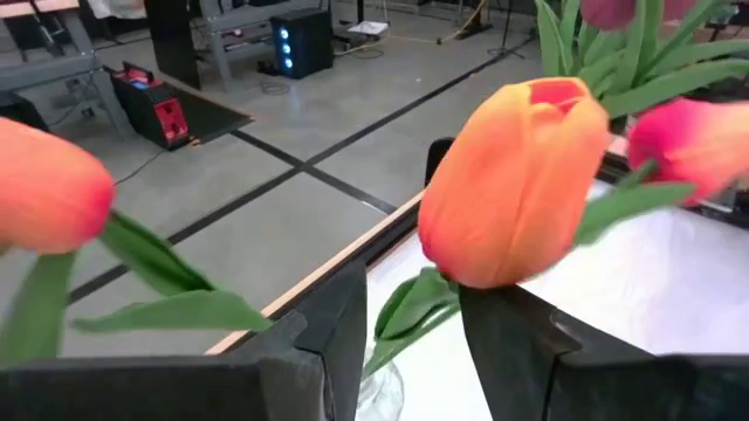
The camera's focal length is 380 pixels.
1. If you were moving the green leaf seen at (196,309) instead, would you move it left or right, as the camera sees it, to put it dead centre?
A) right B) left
A
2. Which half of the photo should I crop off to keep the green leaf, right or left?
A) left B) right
B
